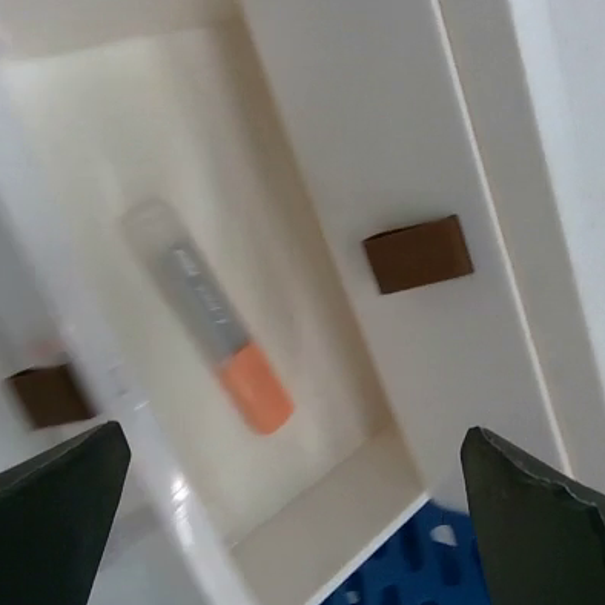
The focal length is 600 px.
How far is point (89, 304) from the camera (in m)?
0.180
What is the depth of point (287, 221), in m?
0.305
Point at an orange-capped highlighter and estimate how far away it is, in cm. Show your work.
Pixel: (244, 370)
Edge pixels: (138, 205), (280, 426)
Size in pixels = √((280 − 138)² + (426 − 205)²) = 263 px
Physical size ≈ 11.6 cm
Depth = focal length × physical size ÷ size in pixels = 600 × 11.6 ÷ 263 = 26.5 cm
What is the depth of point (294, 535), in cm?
28.6
